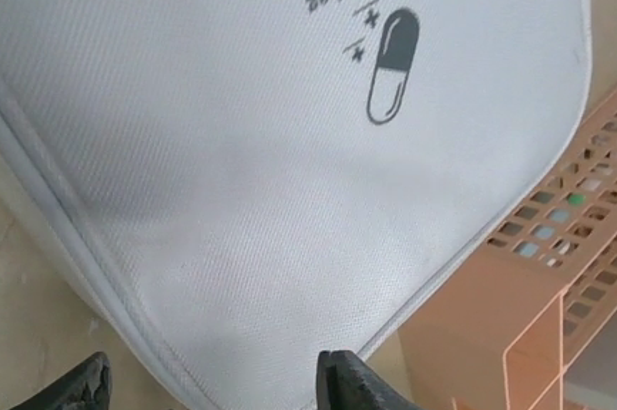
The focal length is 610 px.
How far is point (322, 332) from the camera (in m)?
0.24
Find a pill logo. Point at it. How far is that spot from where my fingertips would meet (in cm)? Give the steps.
Where the fingertips would meet: at (226, 364), depth ≈ 14.8 cm
Pill logo: at (398, 40), depth ≈ 21.4 cm
Ahead = object depth − fingertip depth = 21.4 − 14.8 = 6.6 cm
Right of the fingertips ≈ 5.7 cm
Down from the fingertips ≈ -10.2 cm
Straight-line distance = √(ahead² + right² + down²) = √(6.6² + 5.7² + (-10.2)²) = 13.4 cm
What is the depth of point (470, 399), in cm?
42.5
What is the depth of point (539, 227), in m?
0.43
